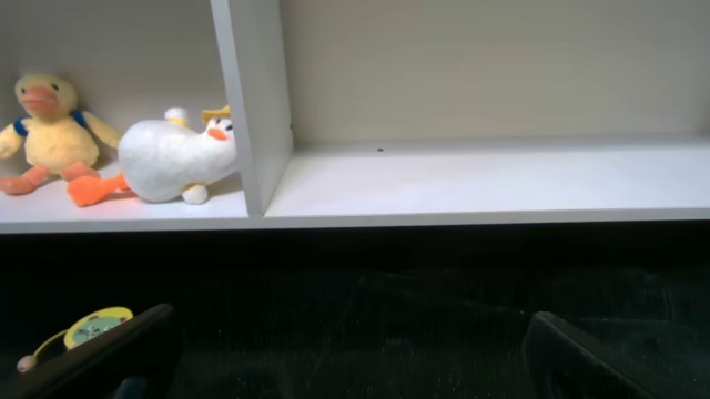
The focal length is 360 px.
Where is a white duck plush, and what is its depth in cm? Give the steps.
Location: (173, 159)
Opposite edges: (151, 121), (153, 201)
Size in pixels = √((153 − 151)² + (201 − 121)²) = 80 px
Actual size ≈ 7.5 cm
Depth = focal length × actual size / size in pixels = 360 × 7.5 / 80 = 33.8 cm
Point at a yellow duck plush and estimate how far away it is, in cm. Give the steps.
Location: (60, 145)
Opposite edges: (59, 79), (59, 175)
Size in pixels = 175 − 79 = 96 px
Actual size ≈ 10.7 cm
Depth = focal length × actual size / size in pixels = 360 × 10.7 / 96 = 40.1 cm
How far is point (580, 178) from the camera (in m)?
0.367
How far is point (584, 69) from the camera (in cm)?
45.1
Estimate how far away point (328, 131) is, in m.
0.491
